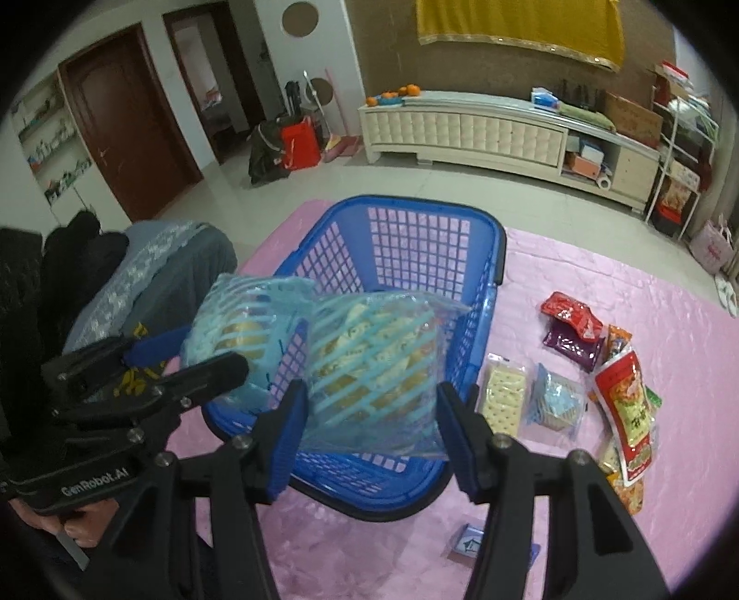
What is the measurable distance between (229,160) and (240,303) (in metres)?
2.825

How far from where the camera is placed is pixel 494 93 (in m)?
1.095

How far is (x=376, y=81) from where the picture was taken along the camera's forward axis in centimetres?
130.9

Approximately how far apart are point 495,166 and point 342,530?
4.972ft

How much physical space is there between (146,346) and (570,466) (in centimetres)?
19.7

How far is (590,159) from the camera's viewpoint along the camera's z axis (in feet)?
2.950

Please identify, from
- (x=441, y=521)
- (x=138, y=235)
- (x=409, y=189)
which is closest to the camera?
(x=441, y=521)

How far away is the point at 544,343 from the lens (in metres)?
0.265

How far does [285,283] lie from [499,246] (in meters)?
0.160

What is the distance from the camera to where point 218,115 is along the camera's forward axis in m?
2.561

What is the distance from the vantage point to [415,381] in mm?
103

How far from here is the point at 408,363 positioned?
10.4 centimetres

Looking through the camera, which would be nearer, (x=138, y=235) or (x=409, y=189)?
(x=138, y=235)

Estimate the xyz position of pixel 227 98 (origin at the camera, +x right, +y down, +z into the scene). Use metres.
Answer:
(-1.700, -2.549, 2.296)

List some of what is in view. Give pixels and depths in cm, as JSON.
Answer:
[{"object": "pink counter", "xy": [601, 286], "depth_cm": 29.2}, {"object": "blue basket", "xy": [416, 259], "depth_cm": 29.6}]

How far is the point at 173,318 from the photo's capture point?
526 mm

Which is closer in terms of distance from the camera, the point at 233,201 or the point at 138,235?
the point at 138,235

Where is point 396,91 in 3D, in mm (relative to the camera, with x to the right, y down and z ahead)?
(147, -1296, 1269)
